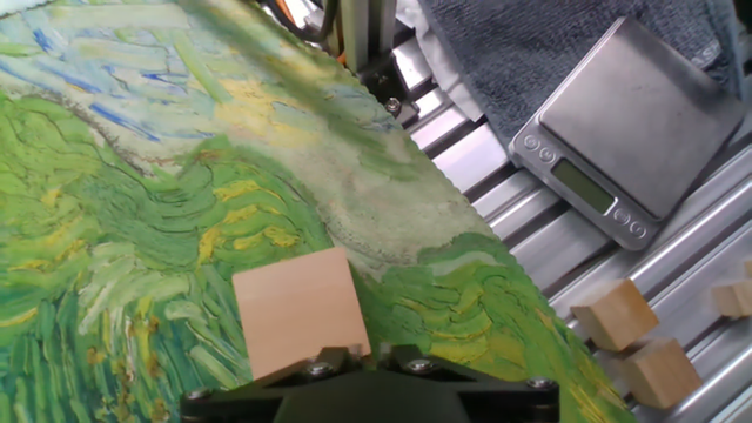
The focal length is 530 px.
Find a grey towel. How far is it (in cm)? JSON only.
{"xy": [515, 41], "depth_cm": 36.0}
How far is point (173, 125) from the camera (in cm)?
35.0
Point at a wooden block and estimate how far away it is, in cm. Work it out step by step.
Pixel: (301, 317)
Endpoints: (242, 325), (356, 299)
Span in pixels = √((356 - 242)² + (325 - 299)²) = 117 px
Physical span ≈ 5.9 cm
Depth = focal length · physical span / span in pixels = 530 · 5.9 / 117 = 26.7 cm
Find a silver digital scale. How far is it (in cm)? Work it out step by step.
Pixel: (625, 134)
Endpoints: (571, 204), (685, 59)
Span in pixels = √((685 - 571)² + (204 - 59)²) = 184 px
Physical span ≈ 12.4 cm
Depth = focal length · physical span / span in pixels = 530 · 12.4 / 184 = 35.7 cm
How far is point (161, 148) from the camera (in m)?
0.346
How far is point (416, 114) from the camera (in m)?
0.355
